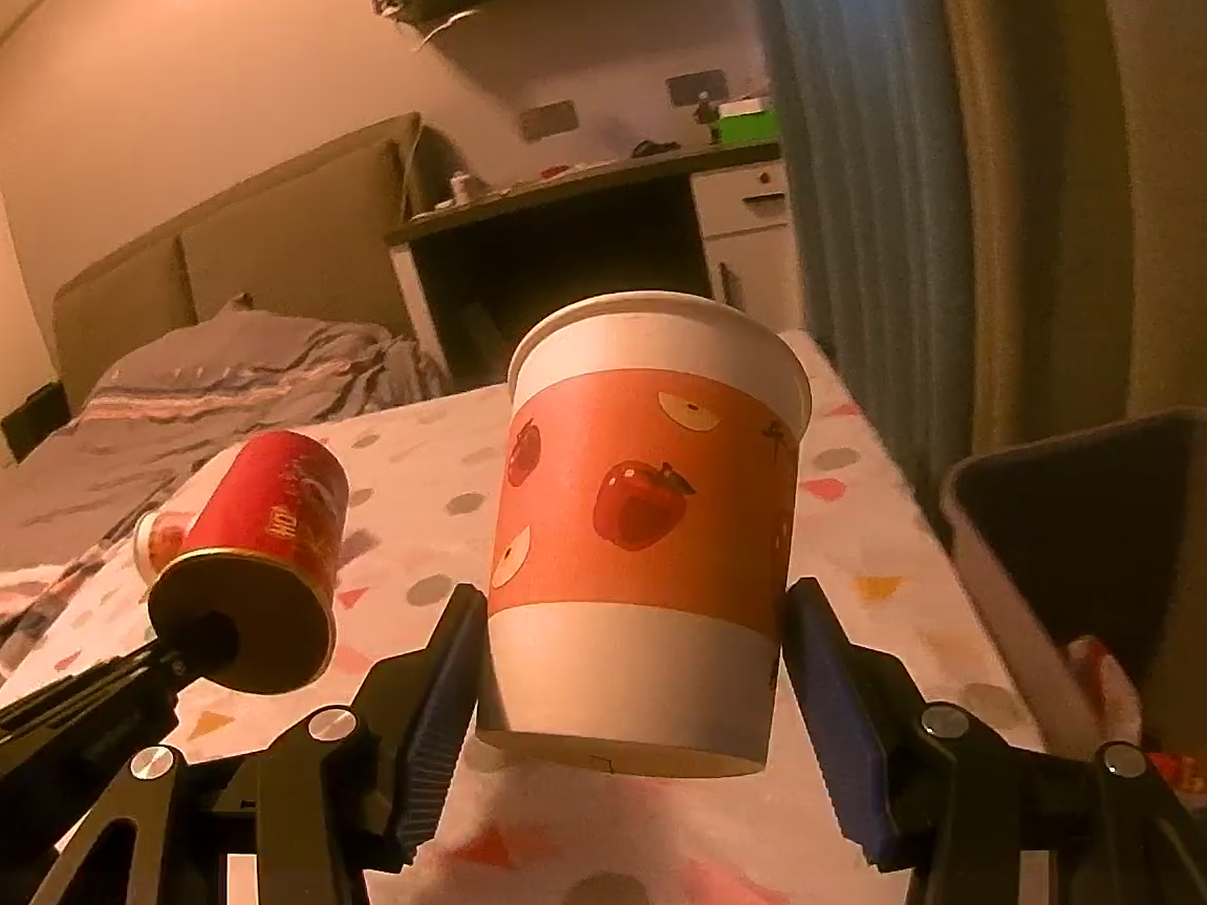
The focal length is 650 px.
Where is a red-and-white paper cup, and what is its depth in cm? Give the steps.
Location: (659, 415)
Opposite edges: (497, 519), (789, 545)
Span in pixels = √((789 - 497)² + (545 - 519)²) = 293 px
True span ≈ 5.1 cm
Distance from the camera = focal length × true span / span in pixels = 650 × 5.1 / 293 = 11.3 cm
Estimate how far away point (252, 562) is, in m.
0.164
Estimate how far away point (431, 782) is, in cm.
7.4
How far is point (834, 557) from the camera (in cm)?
33.6
